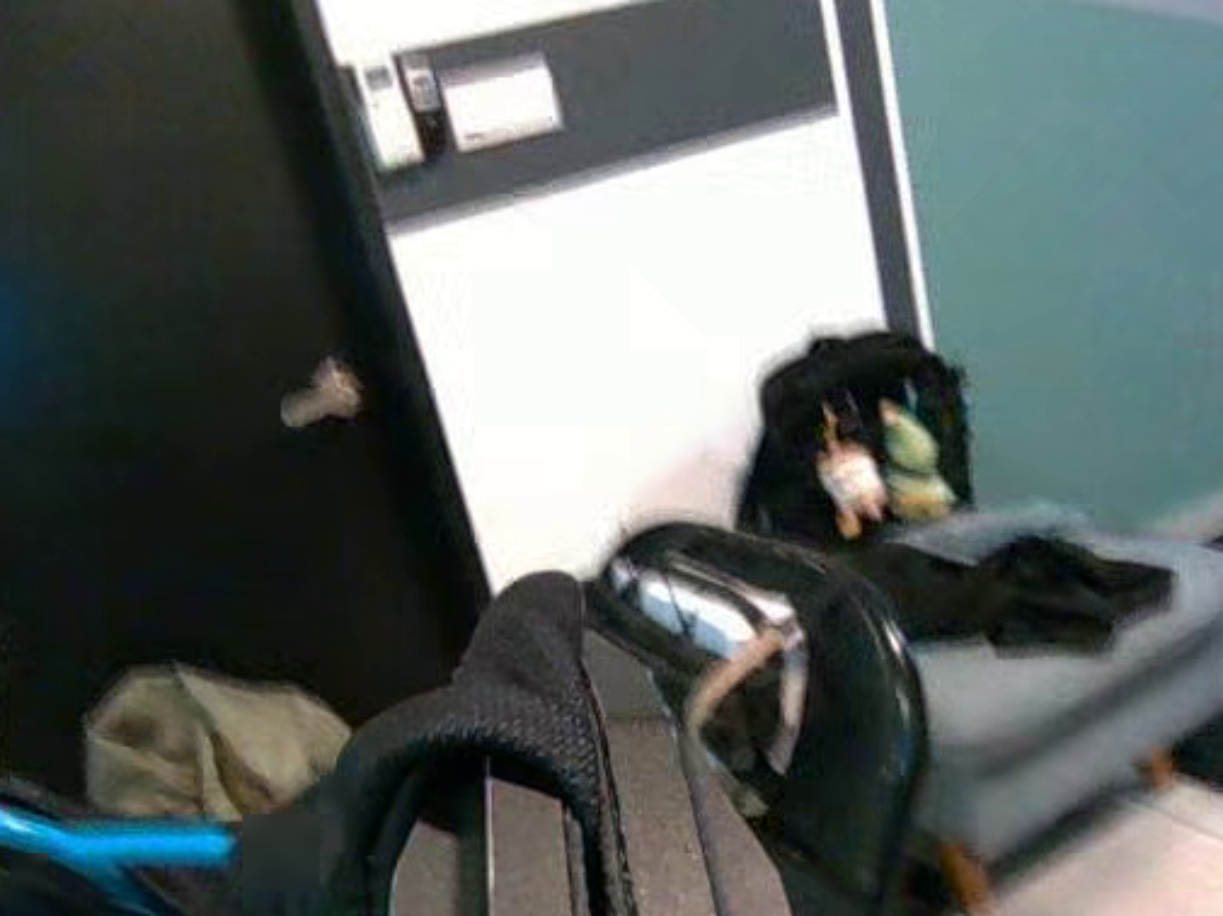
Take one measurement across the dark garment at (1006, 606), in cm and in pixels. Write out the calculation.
Real size ≈ 11.7 cm
Edges: (1005, 648), (1008, 544)
Size in pixels = √((1008 - 1005)² + (648 - 544)²) = 104 px
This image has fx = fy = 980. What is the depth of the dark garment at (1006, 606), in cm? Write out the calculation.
Distance = focal length · real size / size in pixels = 980 · 11.7 / 104 = 110.2 cm
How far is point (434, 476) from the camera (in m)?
1.290
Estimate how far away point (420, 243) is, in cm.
126.5
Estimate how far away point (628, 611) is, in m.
0.762
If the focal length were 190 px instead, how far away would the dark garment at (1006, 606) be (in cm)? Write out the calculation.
Distance = focal length · real size / size in pixels = 190 · 11.7 / 104 = 21.4 cm
